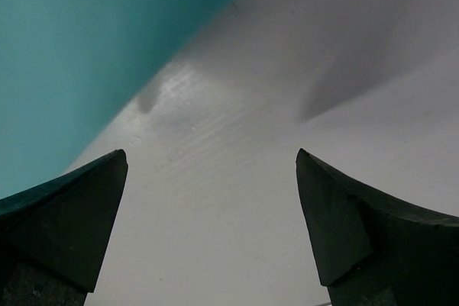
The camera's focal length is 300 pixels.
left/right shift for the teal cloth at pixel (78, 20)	Left: 5.7 cm.
